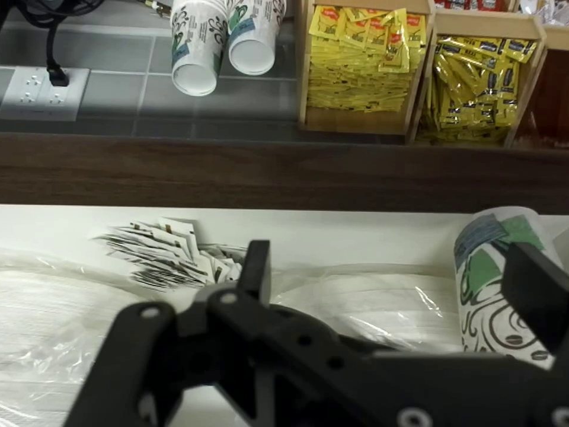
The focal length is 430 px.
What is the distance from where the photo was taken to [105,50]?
784mm

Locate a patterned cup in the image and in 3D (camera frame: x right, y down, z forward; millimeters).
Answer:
[478,278], at (122, 41, 269)

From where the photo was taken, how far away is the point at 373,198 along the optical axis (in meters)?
0.29

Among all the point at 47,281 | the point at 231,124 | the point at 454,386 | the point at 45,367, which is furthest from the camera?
the point at 231,124

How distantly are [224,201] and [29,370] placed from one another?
0.589 ft

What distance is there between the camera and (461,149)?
31.7 centimetres

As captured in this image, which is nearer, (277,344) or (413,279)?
(277,344)

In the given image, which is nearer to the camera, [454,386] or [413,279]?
[454,386]

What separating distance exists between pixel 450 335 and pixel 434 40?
1.379 ft

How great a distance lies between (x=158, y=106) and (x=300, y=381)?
28.08 inches

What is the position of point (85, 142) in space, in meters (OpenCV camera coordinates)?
(-0.135, -0.048, 0.301)

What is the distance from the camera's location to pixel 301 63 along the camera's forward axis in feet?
1.99

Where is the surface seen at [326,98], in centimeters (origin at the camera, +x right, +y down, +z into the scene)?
(6.0, -16.5, 62.0)

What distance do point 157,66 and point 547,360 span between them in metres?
0.74

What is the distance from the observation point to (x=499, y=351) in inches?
9.55

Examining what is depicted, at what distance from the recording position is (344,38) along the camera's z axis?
55.3cm

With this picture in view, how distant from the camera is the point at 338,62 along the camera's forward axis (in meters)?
0.58

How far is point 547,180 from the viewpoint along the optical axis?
1.012 feet
